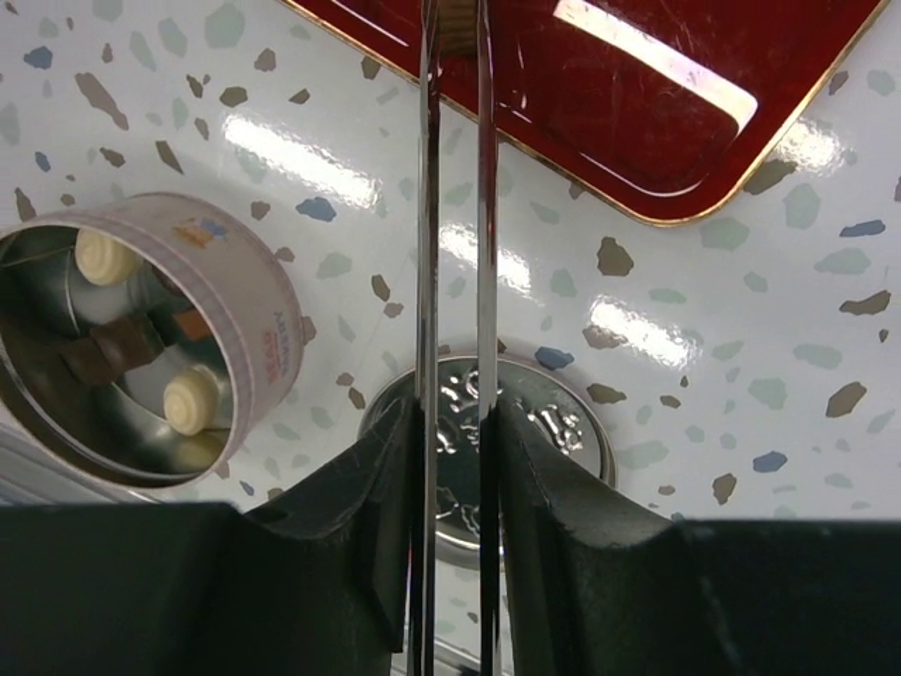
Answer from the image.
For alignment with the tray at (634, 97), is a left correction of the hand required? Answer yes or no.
no
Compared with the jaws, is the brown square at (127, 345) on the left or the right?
Looks like left.
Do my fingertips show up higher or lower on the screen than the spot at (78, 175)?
The fingertips are lower in the picture.
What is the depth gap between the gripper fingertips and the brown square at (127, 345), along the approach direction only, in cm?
9.8 cm ahead.
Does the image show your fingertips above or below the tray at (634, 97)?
In the image, the fingertips are below the tray at (634, 97).
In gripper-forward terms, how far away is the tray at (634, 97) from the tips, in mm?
Looks like 135 mm.
